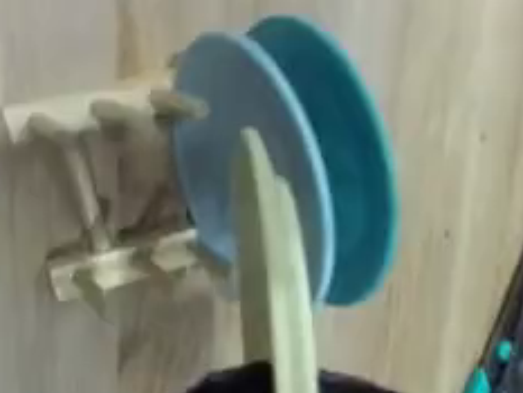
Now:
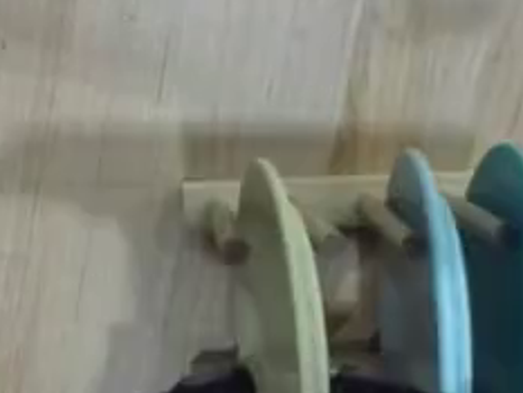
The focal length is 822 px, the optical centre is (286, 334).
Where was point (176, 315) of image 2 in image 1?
[18, 220]
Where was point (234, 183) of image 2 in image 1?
[41, 96]
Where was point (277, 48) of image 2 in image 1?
out of view
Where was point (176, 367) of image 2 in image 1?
[29, 264]
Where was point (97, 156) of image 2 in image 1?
out of view
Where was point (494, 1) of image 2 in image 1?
out of view
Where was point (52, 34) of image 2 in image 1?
out of view
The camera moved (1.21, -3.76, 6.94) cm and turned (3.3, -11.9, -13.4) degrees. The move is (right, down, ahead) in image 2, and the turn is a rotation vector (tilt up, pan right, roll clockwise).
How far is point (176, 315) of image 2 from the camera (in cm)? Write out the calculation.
In image 1: (18, 220)
Lens distortion: small
With the camera's turn undone = (18, 220) rotated by (-3.3, 11.9, 13.4) degrees = (223, 235)
Disparity in y = 235 - 315 = -80 px
Pixels from centre = 235 - 334 = -99 px
Depth = (focal length * move down - pixels from centre * move ahead) / disparity = (822 * (-3.76) - (-99) * 6.94) / (-80) = (-3090.72 - (-687.06)) / (-80) = -2403.66 / (-80) = 30.0 cm
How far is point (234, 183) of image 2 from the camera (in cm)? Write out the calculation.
In image 1: (41, 96)
Lens distortion: small
With the camera's turn undone = (41, 96) rotated by (-3.3, 11.9, 13.4) degrees = (272, 125)
Disparity in y = 125 - 183 = -58 px
Pixels from centre = 125 - 334 = -209 px
Depth = (focal length * move down - pixels from centre * move ahead) / disparity = (822 * (-3.76) - (-209) * 6.94) / (-58) = (-3090.72 - (-1450.46)) / (-58) = -1640.26 / (-58) = 28.3 cm
